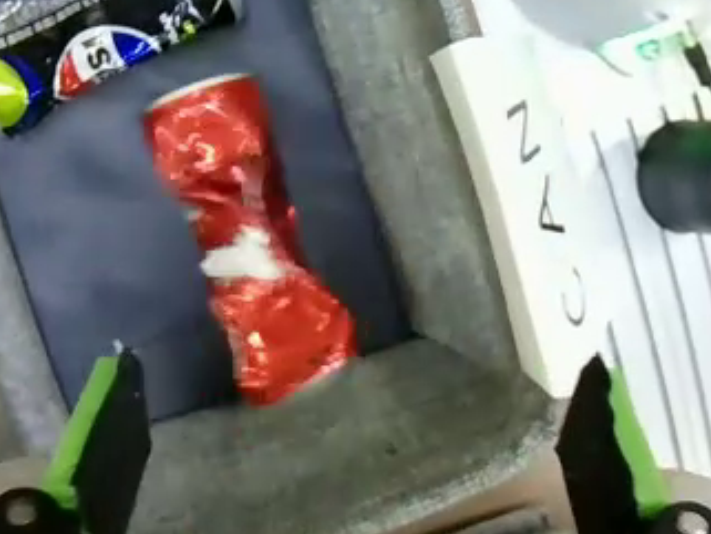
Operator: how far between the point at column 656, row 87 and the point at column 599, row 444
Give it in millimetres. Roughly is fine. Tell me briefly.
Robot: Somewhere around 402mm.
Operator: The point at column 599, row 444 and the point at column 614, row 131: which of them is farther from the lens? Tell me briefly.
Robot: My answer is the point at column 614, row 131.
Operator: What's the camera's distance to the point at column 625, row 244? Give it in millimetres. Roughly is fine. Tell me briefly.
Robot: Close to 476mm.
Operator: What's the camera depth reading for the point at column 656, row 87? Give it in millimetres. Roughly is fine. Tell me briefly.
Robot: The depth is 473mm.
